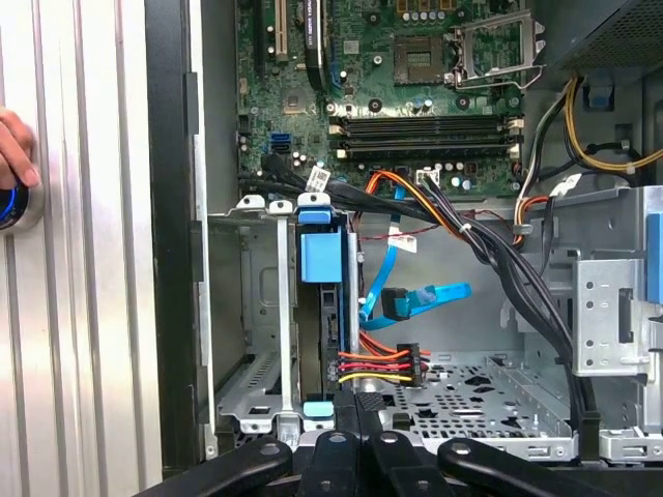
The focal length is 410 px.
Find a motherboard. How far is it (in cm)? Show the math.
Location: (353, 90)
Edge pixels: (238, 99), (521, 99)
Size in pixels = 521 - 238 = 283 px
Real size ≈ 24.3 cm
Distance from the camera = focal length × real size / size in pixels = 410 × 24.3 / 283 = 35.2 cm
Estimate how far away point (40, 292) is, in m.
0.395
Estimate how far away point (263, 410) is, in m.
0.237
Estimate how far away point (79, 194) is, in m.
0.390
